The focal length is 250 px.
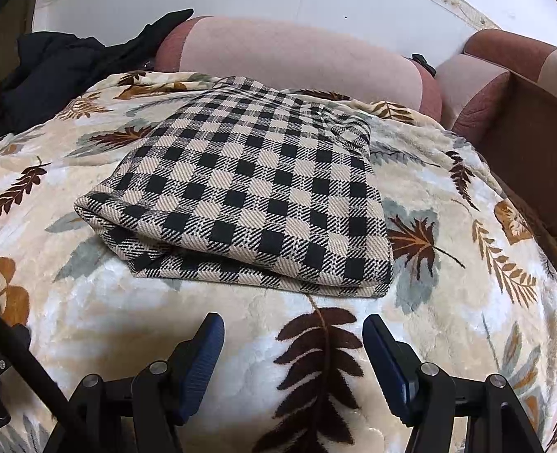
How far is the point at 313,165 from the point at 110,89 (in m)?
0.548

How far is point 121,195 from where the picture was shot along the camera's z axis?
0.141 metres

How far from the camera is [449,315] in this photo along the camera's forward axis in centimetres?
15.9

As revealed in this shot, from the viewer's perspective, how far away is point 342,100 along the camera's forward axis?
0.543 metres

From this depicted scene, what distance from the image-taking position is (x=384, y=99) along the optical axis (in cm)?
54.7

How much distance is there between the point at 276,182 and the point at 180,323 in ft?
0.360

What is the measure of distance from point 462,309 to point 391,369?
150 mm

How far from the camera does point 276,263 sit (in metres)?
0.140

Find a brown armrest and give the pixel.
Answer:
(556, 152)

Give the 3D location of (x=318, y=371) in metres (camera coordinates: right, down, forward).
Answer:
(0.021, 0.080, 0.122)

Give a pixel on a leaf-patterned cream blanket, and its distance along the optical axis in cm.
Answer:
[454,264], 20.5 cm

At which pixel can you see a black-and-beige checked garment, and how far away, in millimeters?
[253,190], 161 millimeters

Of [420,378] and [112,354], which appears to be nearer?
[420,378]

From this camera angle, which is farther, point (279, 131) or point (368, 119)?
point (368, 119)

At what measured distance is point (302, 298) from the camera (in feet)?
0.522

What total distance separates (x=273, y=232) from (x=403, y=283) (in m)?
0.122

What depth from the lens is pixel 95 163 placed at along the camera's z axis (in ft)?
0.746

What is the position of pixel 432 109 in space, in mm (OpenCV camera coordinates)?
(428, -346, 565)

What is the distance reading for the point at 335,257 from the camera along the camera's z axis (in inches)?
5.78

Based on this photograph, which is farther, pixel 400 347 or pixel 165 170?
pixel 165 170
